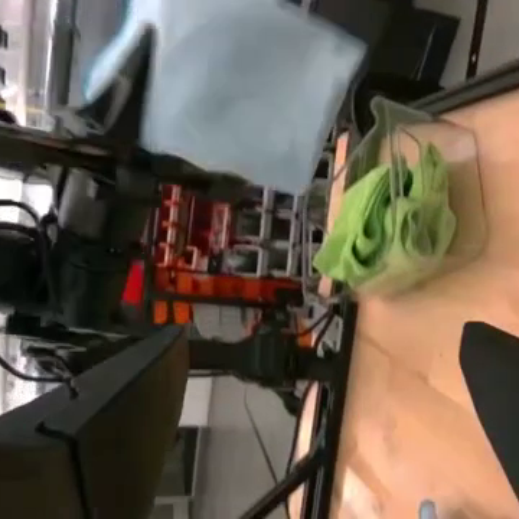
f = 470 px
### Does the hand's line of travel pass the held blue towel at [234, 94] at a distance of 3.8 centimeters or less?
No

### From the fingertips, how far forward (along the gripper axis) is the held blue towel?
19.8 centimeters

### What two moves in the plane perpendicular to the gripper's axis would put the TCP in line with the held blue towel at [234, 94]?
Left by 3.7 centimeters, then up by 5.2 centimeters

